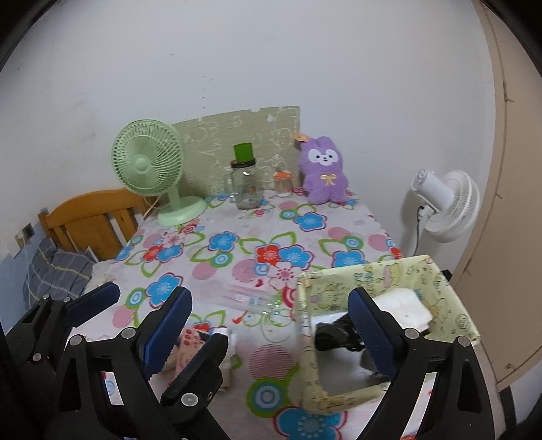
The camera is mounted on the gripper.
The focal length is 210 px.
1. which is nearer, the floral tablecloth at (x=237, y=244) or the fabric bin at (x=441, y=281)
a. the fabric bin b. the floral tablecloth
a
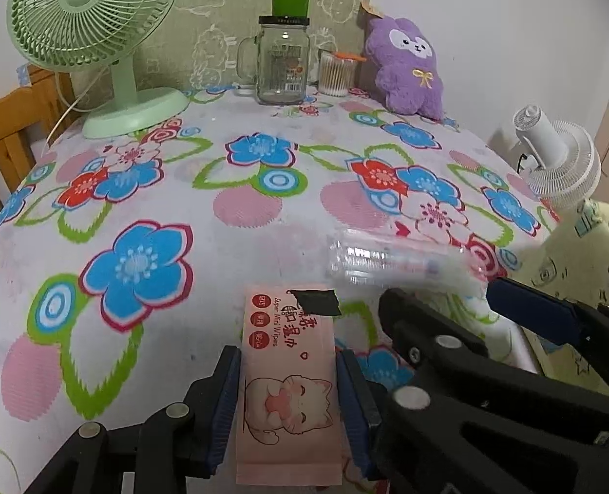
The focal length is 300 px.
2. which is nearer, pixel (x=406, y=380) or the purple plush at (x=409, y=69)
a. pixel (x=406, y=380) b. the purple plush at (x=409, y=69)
a
